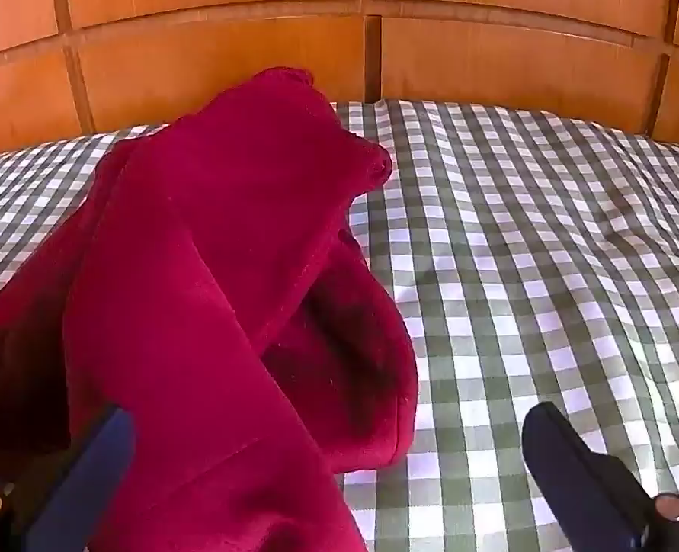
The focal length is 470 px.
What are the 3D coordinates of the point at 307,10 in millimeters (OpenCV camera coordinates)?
(-35, -304, 475)

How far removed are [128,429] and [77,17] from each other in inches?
23.54

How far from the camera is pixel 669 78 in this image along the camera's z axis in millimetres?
470

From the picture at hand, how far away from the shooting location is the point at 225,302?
161mm

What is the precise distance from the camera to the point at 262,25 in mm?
484

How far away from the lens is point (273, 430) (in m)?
0.146

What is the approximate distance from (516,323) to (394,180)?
0.169 m

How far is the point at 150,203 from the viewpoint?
175 mm

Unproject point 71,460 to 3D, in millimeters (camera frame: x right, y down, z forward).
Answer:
(-52, 36, 76)

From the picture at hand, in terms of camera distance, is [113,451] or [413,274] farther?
[413,274]

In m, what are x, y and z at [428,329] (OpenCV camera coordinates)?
(0.051, 0.030, 0.263)

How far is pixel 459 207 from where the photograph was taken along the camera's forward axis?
35.1cm

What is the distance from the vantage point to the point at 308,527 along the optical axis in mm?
134

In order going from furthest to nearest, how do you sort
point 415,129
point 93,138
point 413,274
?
point 93,138 → point 415,129 → point 413,274

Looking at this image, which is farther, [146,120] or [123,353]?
[146,120]

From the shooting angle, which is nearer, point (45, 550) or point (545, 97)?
point (45, 550)

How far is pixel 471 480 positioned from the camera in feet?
0.643

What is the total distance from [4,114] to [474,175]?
65.8 cm

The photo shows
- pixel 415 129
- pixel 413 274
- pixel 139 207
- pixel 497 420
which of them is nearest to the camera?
pixel 139 207

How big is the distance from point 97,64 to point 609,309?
24.42 inches

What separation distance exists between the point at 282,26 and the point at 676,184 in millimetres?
470

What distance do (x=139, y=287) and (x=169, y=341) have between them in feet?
0.077

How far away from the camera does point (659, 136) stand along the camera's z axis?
52.3cm
